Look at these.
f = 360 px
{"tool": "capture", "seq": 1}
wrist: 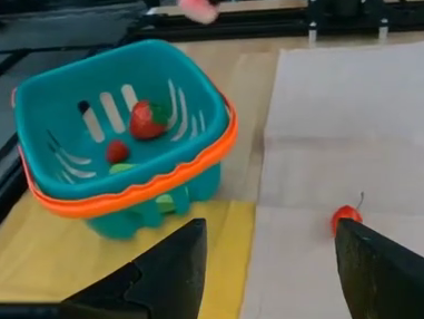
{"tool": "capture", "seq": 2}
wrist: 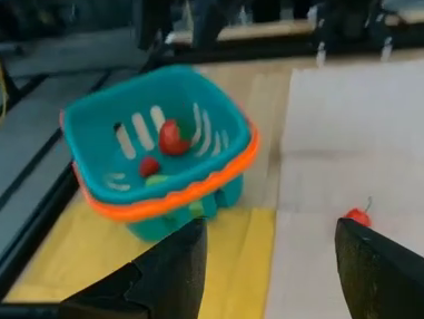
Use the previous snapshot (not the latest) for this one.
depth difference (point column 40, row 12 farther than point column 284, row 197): 3202 millimeters
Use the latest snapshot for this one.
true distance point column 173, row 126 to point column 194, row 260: 384 millimeters
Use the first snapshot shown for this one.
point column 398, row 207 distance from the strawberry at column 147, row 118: 271 millimeters
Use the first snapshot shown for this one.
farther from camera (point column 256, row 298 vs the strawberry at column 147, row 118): the strawberry at column 147, row 118
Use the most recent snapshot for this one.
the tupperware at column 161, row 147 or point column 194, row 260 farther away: the tupperware at column 161, row 147
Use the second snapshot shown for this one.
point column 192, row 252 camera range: 83 millimeters
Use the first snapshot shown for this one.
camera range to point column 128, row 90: 451 millimeters
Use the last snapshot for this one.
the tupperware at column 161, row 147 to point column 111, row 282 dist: 409 millimeters
